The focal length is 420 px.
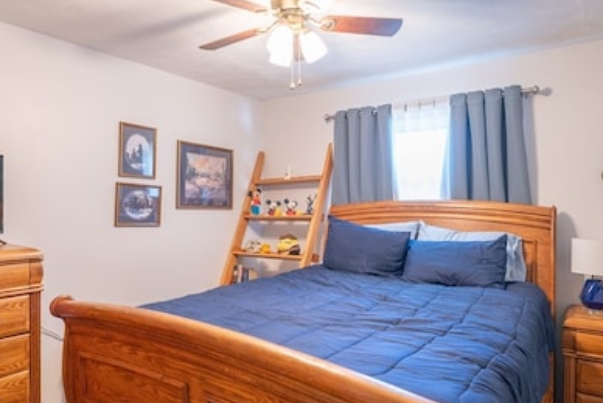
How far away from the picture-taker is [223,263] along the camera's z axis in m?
3.84

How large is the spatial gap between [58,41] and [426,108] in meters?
2.71

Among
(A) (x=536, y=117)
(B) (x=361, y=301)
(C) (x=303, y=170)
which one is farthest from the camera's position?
(C) (x=303, y=170)

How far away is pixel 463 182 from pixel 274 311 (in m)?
1.94

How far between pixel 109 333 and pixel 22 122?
1.64 metres

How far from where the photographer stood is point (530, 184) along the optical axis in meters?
2.98

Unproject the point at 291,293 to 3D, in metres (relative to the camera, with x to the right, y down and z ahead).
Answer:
(-0.07, 0.51, 2.33)

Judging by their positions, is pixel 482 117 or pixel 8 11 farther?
pixel 482 117

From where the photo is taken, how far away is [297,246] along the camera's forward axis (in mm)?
3751

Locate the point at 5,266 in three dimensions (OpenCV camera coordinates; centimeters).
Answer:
(-142, 31, 188)

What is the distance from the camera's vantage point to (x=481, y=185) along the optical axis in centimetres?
309

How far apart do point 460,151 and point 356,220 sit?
95 centimetres

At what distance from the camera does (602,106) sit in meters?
2.82

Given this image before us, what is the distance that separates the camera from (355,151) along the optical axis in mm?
3620

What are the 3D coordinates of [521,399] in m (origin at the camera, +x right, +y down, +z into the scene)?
(0.68, 0.62, 1.35)

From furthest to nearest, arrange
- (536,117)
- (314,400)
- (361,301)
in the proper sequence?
(536,117), (361,301), (314,400)

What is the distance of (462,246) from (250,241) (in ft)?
6.81

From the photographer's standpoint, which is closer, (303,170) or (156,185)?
(156,185)

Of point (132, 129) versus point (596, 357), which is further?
point (132, 129)

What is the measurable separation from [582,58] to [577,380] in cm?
201

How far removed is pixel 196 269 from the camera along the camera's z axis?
357 cm

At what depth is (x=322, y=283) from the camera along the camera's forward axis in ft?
8.56

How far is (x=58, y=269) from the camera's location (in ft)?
8.48
